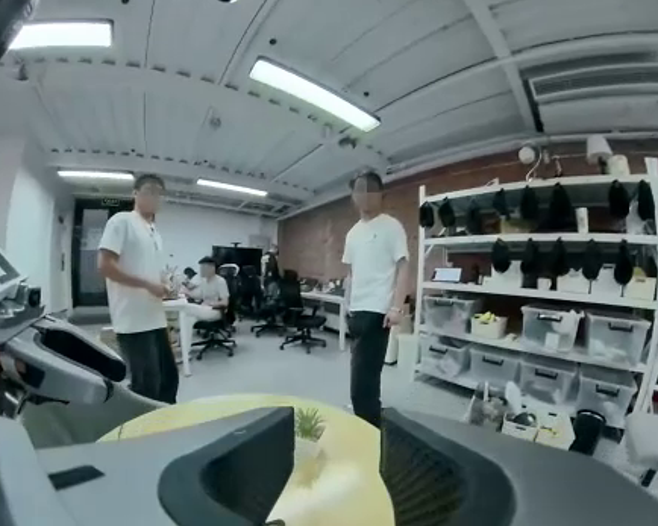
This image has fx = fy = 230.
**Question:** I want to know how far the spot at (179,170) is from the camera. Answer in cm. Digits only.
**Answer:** 347.5

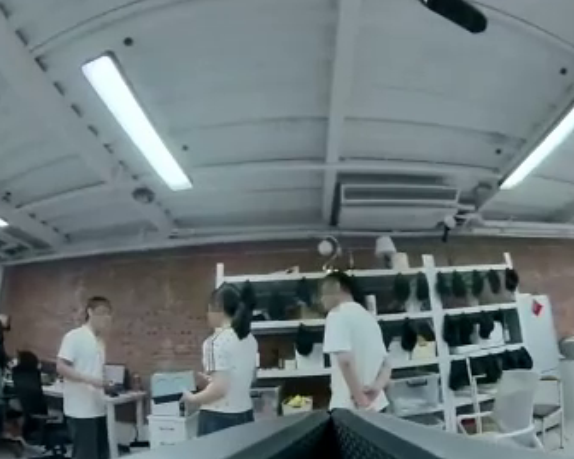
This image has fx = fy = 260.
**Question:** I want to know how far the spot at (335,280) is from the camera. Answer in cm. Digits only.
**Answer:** 159.9

